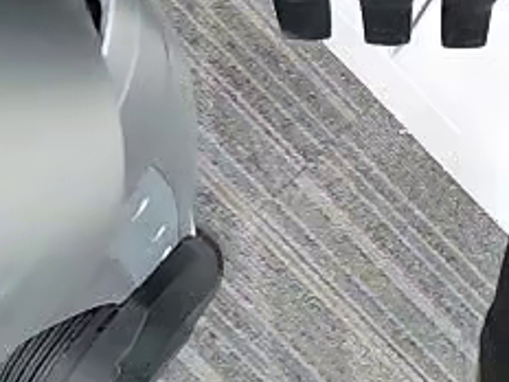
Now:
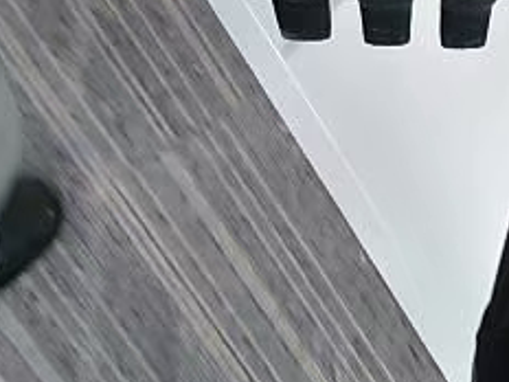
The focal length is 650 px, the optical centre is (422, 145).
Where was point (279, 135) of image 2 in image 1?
[400, 138]
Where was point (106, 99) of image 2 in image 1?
[238, 140]
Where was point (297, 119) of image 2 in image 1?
[415, 119]
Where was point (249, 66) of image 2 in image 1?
[360, 82]
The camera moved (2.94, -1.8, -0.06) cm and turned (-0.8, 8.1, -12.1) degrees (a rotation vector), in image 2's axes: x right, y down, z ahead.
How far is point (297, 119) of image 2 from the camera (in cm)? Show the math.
Match in image 1: (415, 119)
Lens distortion: small
With the camera's turn undone = (415, 119) rotated by (0.8, -8.1, 12.1) degrees = (330, 99)
Disparity in x = 330 - 297 = 33 px
Pixels from centre = 330 - 422 = -92 px
Depth = (focal length * move right - pixels from centre * move ahead) / disparity = (650 * 2.94 - (-92) * (-0.06)) / 33 = (1911 - 5.52) / 33 = 1905.48 / 33 = 57.7 cm
